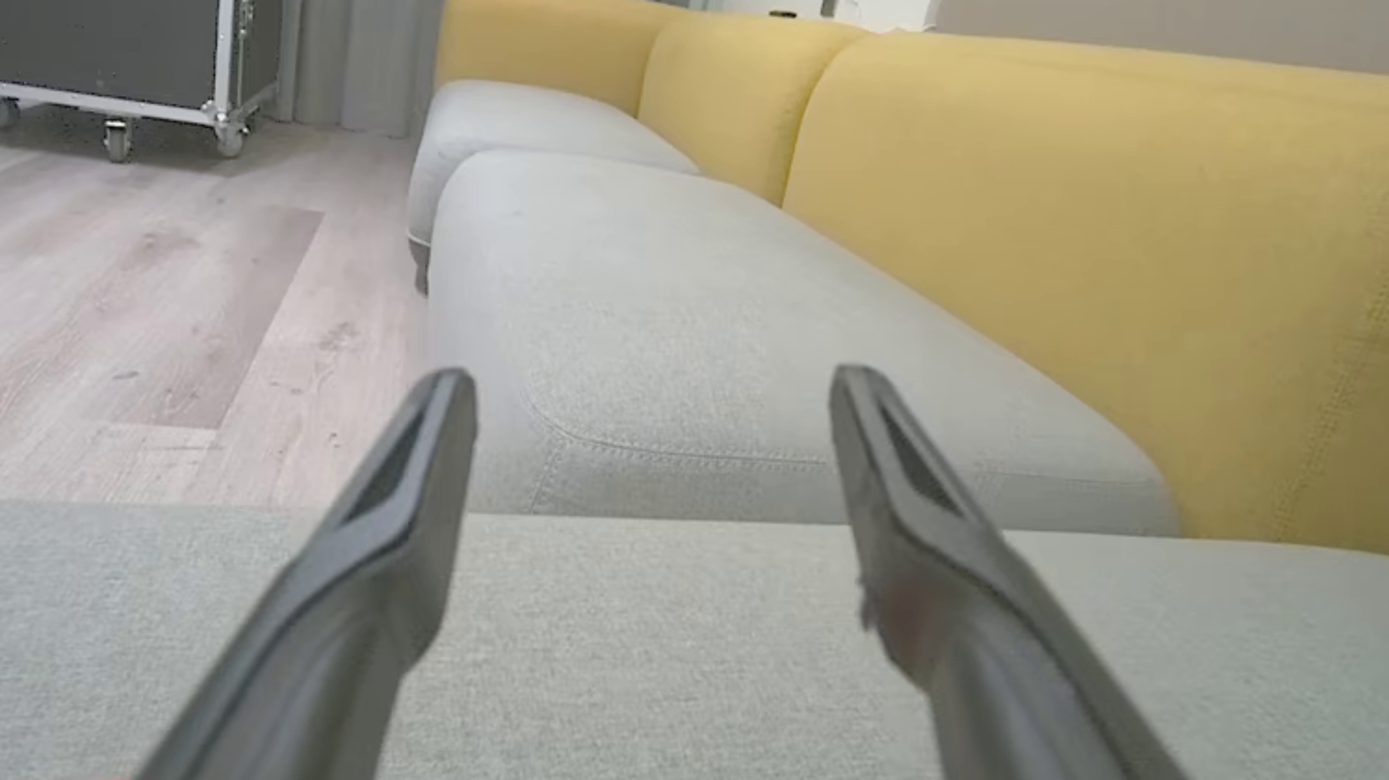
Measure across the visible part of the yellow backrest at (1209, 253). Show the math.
True span: about 41.3 cm
Endpoints: (1173, 495), (1239, 61)
Span in the image = sqrt((1239 - 1173)^2 + (495 - 61)^2) = 439 px
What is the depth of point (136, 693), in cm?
26.2
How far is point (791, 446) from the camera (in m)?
0.63
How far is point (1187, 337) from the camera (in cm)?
79.4
